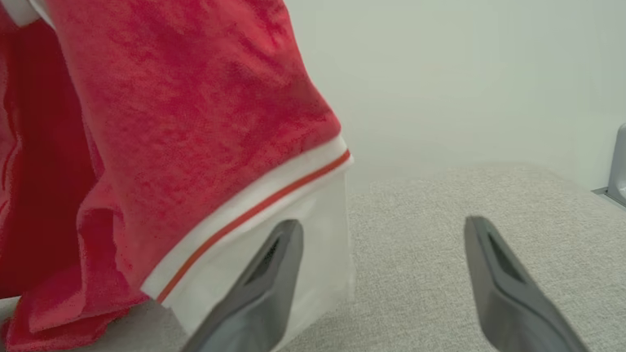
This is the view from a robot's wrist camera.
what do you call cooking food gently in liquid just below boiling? Simmering
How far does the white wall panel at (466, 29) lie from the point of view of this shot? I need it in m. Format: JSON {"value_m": 0.730}
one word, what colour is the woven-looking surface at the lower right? Gray
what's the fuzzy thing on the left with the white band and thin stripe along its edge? A piece of plush fabric
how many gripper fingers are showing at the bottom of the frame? Two fingers
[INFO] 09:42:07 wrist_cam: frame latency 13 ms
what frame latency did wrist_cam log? The wrist_cam log shows a frame latency of 13 ms.
